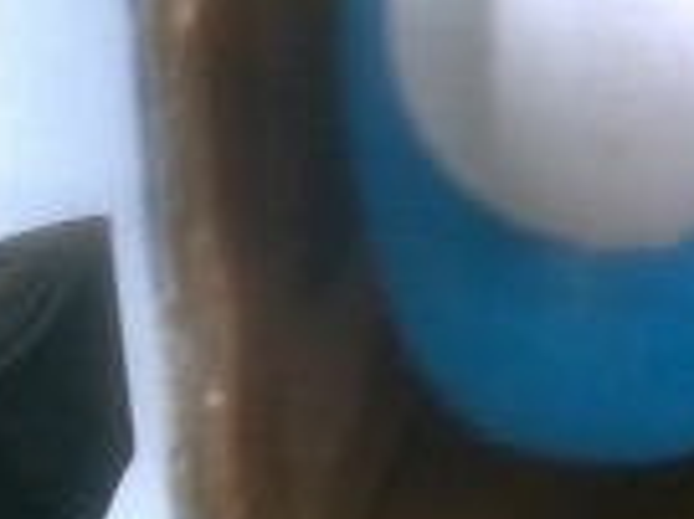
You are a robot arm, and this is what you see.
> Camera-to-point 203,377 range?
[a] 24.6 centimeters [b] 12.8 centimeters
[b]
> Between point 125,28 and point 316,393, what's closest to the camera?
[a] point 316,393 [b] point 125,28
[a]
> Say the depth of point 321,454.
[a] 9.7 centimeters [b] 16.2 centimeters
[b]
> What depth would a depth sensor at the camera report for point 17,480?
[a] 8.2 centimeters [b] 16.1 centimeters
[a]
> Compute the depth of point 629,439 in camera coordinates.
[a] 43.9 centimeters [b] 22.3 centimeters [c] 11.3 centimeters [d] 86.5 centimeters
[c]
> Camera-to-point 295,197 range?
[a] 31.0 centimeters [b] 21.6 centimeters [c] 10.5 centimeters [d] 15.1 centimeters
[d]
